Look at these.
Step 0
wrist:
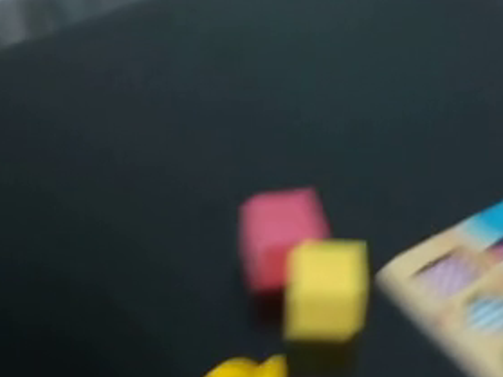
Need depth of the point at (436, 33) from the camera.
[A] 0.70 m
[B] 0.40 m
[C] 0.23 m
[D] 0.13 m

A

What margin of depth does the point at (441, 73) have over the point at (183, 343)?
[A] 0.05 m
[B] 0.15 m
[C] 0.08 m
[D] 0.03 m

B

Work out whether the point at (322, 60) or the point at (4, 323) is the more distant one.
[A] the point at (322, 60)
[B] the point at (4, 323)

A

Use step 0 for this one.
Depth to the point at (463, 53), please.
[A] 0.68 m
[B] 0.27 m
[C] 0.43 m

A

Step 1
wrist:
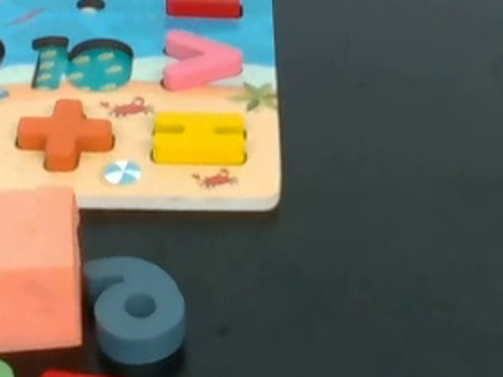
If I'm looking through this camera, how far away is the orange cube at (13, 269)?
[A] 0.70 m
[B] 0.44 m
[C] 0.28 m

C

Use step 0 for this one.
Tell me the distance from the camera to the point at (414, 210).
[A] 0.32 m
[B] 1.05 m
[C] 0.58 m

C

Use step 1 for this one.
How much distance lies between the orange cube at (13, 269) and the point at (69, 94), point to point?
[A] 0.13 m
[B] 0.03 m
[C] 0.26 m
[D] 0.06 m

A

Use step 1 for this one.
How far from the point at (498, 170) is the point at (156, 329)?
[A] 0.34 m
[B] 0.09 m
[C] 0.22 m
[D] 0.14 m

D

